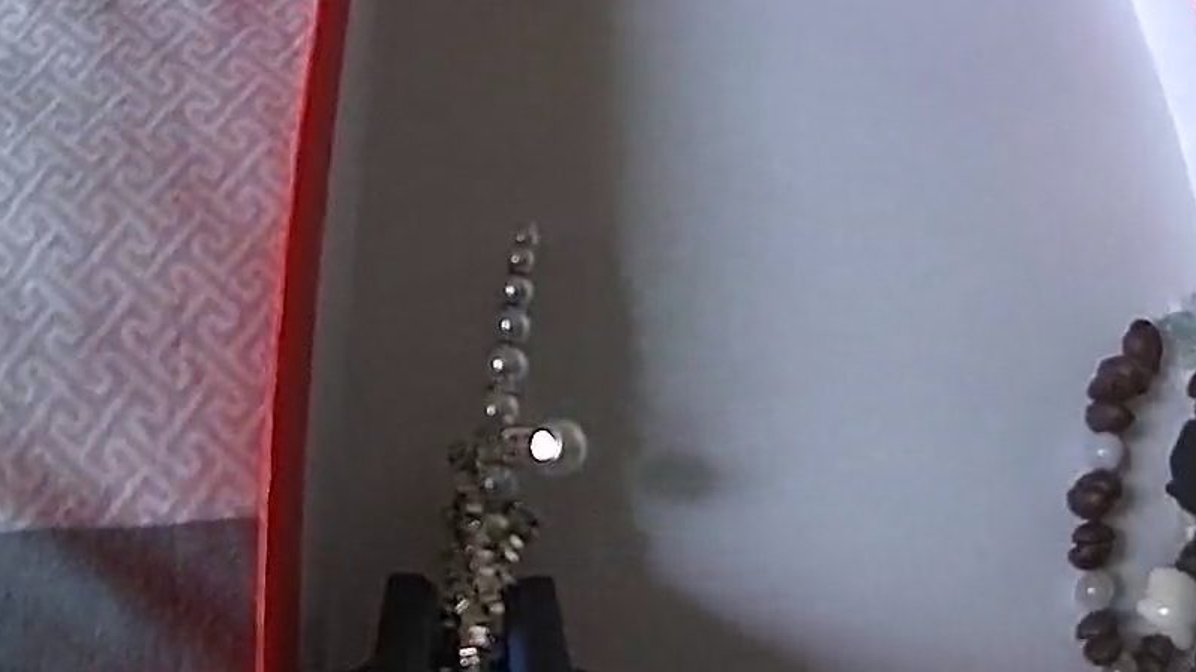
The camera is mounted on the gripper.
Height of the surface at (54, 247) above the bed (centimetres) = 0
